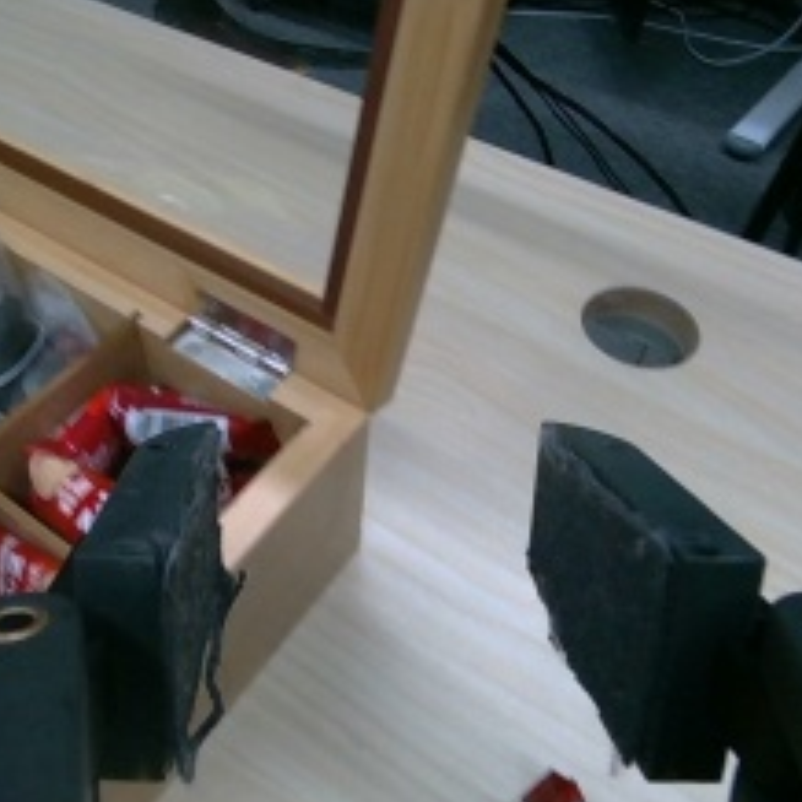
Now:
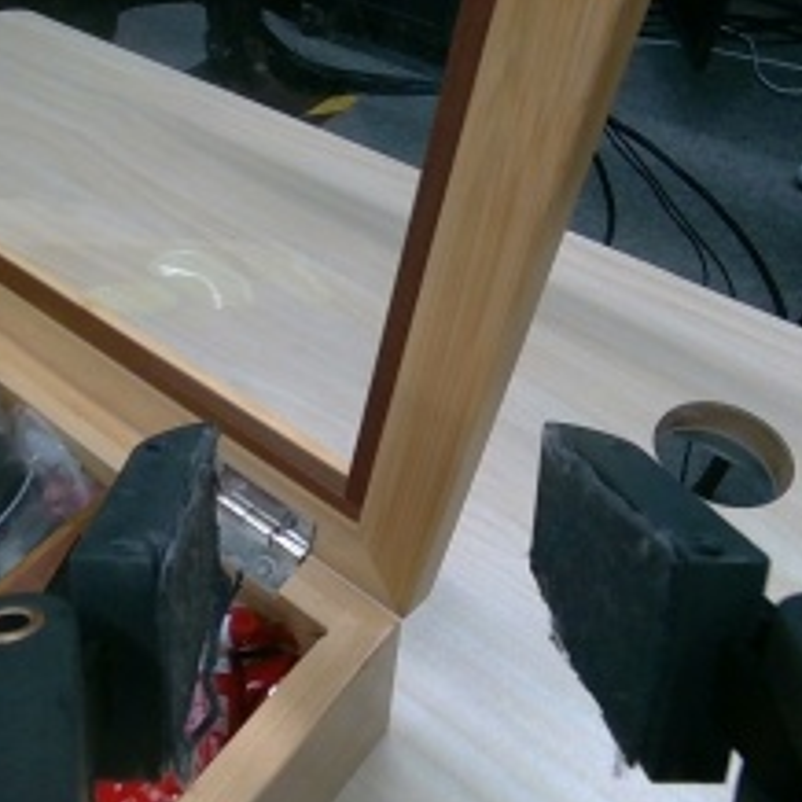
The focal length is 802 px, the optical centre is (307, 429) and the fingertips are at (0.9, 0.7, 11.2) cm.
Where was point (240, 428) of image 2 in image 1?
[232, 268]
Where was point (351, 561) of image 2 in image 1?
[327, 368]
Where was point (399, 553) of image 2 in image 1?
[365, 359]
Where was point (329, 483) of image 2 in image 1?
[307, 302]
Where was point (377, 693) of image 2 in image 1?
[352, 486]
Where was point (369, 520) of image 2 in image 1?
[340, 333]
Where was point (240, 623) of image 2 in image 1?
[237, 424]
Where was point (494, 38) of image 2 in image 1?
out of view
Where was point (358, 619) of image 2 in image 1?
[335, 414]
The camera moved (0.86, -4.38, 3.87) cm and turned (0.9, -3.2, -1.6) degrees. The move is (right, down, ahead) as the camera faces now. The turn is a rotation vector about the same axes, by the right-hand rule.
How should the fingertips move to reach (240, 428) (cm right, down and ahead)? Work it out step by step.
Match in image 1: (232, 268)
Lens distortion: small
With the camera's turn undone = (232, 268) rotated by (-0.9, 3.2, 1.6) degrees = (281, 280)
Shift in y = 280 - 428 = -148 px
Pixels from centre = 280 - 429 = -149 px
Depth = (focal length * move down - pixels from centre * move ahead) / shift = (802 * (-4.38) - (-149) * 3.87) / (-148) = (-3512.76 - (-576.63)) / (-148) = -2936.13 / (-148) = 19.8 cm
Right of the camera = (x - centre x) * depth / focal length = (240 - 307) * 19.8 / 802 = -1.7 cm
Down from the camera = (y - centre y) * depth / focal length = (428 - 429) * 19.8 / 802 = 0.0 cm
From the fingertips = (right, down, depth) - fingertips = (-1.7, 0.0, 19.8) - (0.9, 0.7, 11.2) = (-2.6, -0.7, 8.6) cm
Between the fingers? no
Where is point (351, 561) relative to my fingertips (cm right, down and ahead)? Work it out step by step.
Match in image 1: (327, 368)
Lens distortion: small
With the camera's turn undone = (327, 368) rotated by (-0.9, 3.2, 1.6) degrees = (373, 382)
Shift in y = 382 - 561 = -179 px
Pixels from centre = 382 - 429 = -47 px
Depth = (focal length * move down - pixels from centre * move ahead) / shift = (802 * (-4.38) - (-47) * 3.87) / (-179) = (-3512.76 - (-181.89)) / (-179) = -3330.87 / (-179) = 18.6 cm
Right of the camera = (x - centre x) * depth / focal length = (351 - 307) * 18.6 / 802 = 1.0 cm
Down from the camera = (y - centre y) * depth / focal length = (561 - 429) * 18.6 / 802 = 3.1 cm
From the fingertips = (right, down, depth) - fingertips = (1.0, 3.1, 18.6) - (0.9, 0.7, 11.2) = (0.1, 2.4, 7.4) cm
Between the fingers? no
